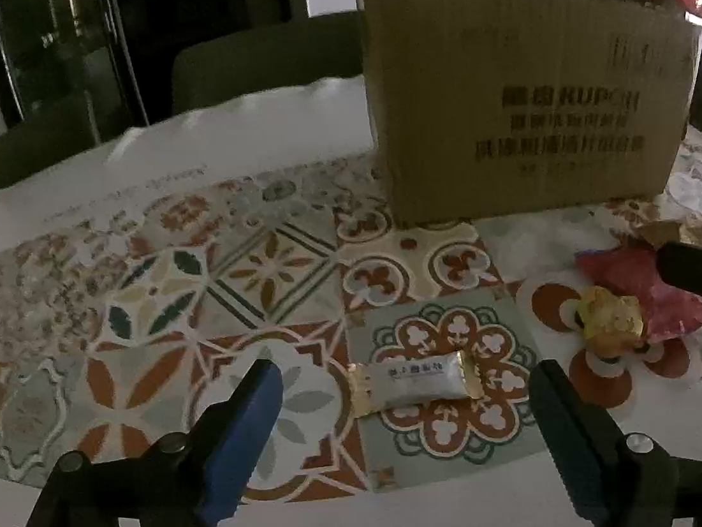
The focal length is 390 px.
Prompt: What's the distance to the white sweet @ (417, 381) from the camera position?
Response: Maybe 17 centimetres.

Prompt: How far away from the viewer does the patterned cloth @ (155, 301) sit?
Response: Roughly 23 centimetres.

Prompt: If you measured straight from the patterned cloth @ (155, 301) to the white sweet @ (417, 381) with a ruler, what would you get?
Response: Roughly 19 centimetres.

